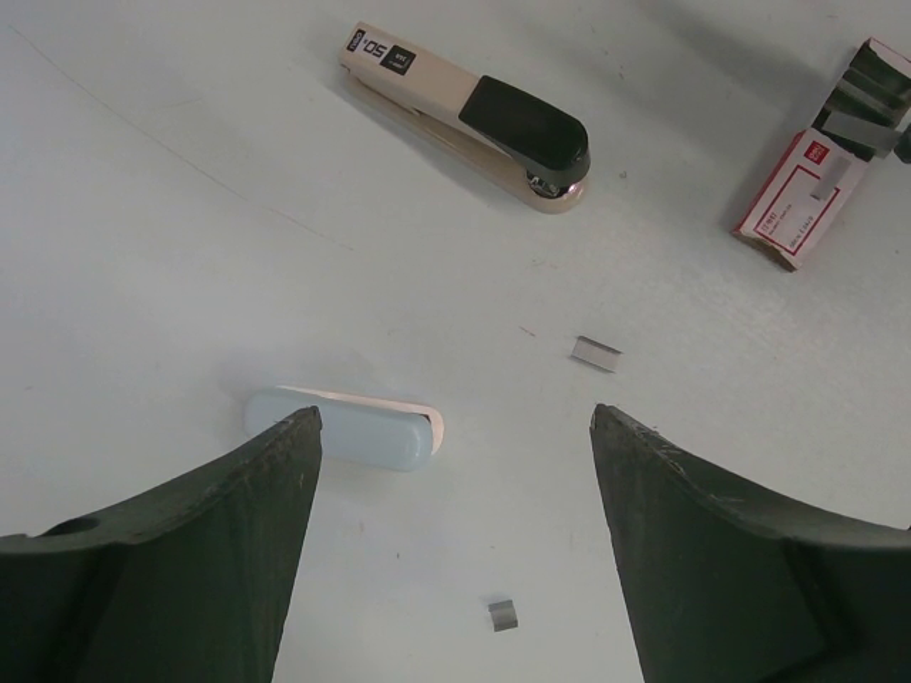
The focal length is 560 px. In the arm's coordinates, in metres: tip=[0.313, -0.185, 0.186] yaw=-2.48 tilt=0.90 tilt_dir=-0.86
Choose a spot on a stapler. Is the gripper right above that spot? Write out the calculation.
Stapler: at (527, 145)
Where the gripper would land: (480, 381)
Error right in the picture ≈ 0.026 m
Error up in the picture ≈ 0.114 m
Picture right, in the arm's axes = (cos(yaw), sin(yaw)) = (cos(-2.48), sin(-2.48)) = (-0.789, -0.614)
Picture up, in the arm's axes = (-sin(yaw), cos(yaw)) = (0.614, -0.789)
Move = error right · picture right + error up · picture up = 0.026 · (-0.789, -0.614) + 0.114 · (0.614, -0.789) = (0.049, -0.106) m
Goal = tip + move = (0.313, -0.185) + (0.049, -0.106) = (0.362, -0.291) m
Distance to move = √(0.049² + (-0.106)²) = 0.117 m
Lined up (within 0.02 m)? 0.117 ≥ 0.02, so no
